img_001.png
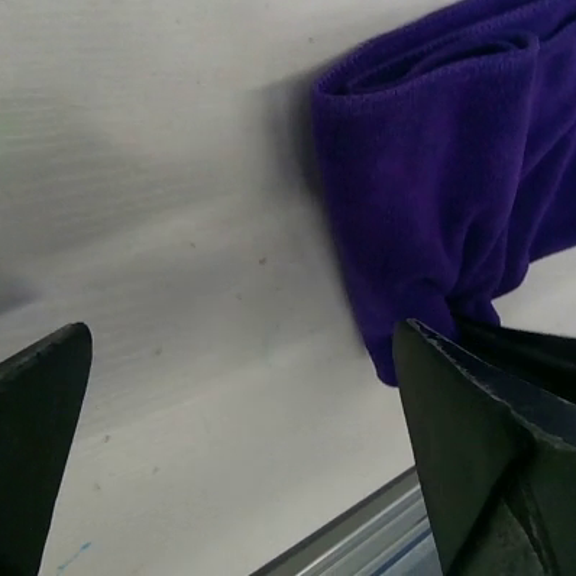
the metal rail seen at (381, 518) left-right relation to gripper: Right.
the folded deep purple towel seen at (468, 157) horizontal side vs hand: Right.
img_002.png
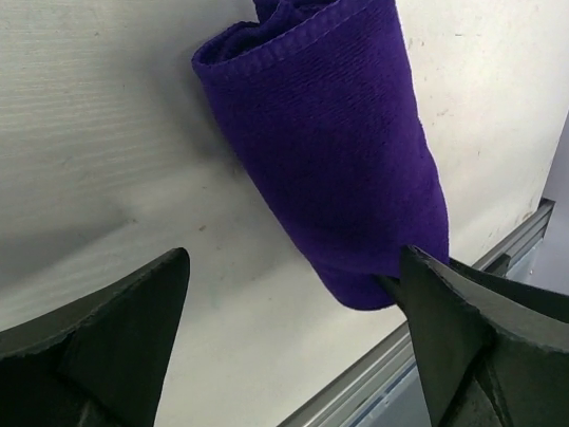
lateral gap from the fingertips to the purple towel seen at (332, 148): 0.013 m right.
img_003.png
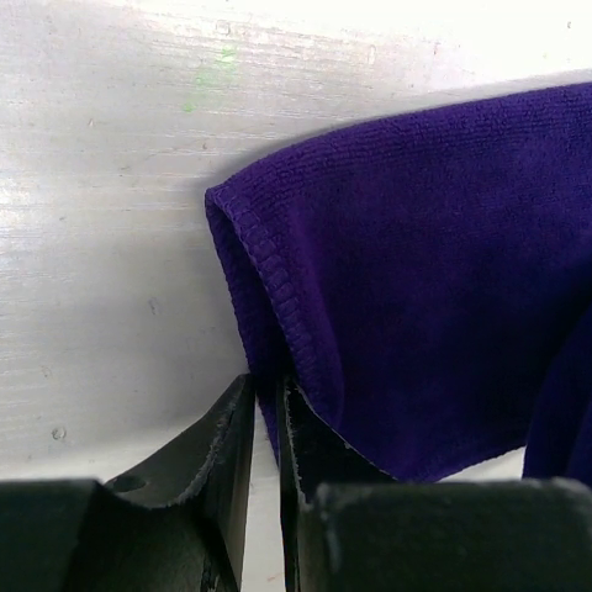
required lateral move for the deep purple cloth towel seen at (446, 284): Right.
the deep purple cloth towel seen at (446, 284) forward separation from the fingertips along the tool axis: 0.024 m.
